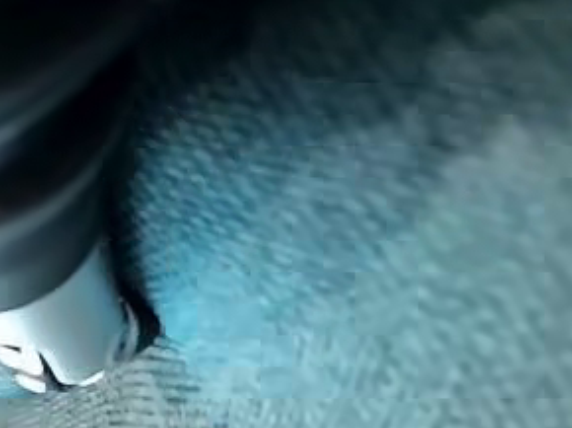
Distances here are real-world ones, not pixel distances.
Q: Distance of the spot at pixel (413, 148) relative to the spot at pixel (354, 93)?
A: 0.4 inches.
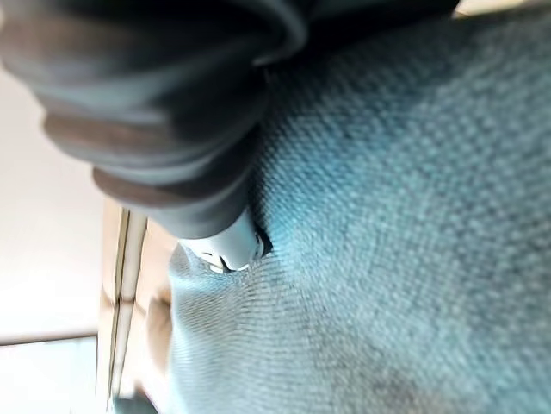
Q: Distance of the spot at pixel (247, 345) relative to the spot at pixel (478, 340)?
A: 3.1 inches.
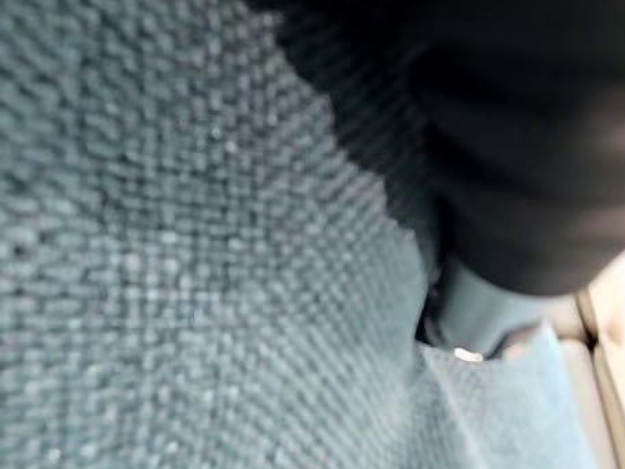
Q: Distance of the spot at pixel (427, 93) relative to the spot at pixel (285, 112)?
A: 0.9 inches.
